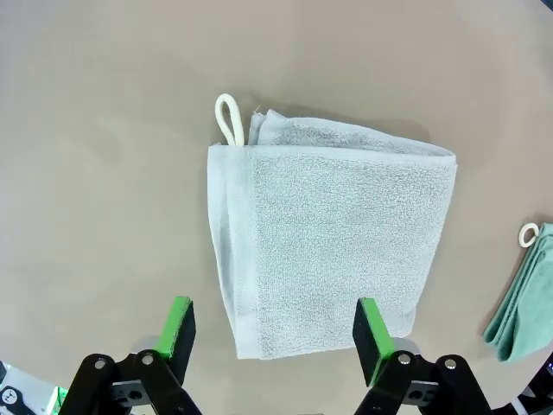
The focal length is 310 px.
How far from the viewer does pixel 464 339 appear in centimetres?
31.6

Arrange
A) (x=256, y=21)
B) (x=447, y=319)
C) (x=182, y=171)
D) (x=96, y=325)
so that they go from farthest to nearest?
(x=447, y=319), (x=96, y=325), (x=182, y=171), (x=256, y=21)

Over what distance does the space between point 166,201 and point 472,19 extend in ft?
0.957

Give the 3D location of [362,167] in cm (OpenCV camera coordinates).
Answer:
(5.8, -3.3, 20.8)

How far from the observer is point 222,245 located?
0.232 metres

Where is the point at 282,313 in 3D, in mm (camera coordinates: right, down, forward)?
(3, 79, 243)

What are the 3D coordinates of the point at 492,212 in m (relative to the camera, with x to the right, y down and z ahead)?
(0.207, -0.003, 0.252)

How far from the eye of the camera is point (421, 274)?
24.5 cm

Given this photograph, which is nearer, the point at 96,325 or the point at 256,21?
the point at 256,21

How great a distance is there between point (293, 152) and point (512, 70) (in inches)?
8.61

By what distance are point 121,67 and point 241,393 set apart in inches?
13.69

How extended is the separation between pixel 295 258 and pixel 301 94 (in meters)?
0.118

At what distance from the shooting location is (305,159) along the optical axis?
0.676ft

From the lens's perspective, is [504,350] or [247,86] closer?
[247,86]

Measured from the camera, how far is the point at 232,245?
22.6 centimetres

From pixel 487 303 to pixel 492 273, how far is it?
0.144 feet

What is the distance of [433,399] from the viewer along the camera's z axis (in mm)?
79

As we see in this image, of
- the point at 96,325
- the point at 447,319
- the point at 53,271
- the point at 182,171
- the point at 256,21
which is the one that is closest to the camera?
the point at 256,21

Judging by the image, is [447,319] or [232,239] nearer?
[232,239]

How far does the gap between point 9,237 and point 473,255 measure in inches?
18.48

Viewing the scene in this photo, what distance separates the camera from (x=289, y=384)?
0.318 meters

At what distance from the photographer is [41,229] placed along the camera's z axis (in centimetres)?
23.2

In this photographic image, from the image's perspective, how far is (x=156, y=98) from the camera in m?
0.202
